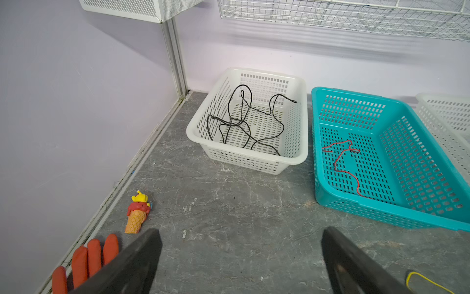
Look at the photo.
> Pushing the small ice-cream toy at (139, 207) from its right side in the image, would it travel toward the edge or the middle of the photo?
the edge
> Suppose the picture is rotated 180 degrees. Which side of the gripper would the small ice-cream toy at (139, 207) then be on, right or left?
right
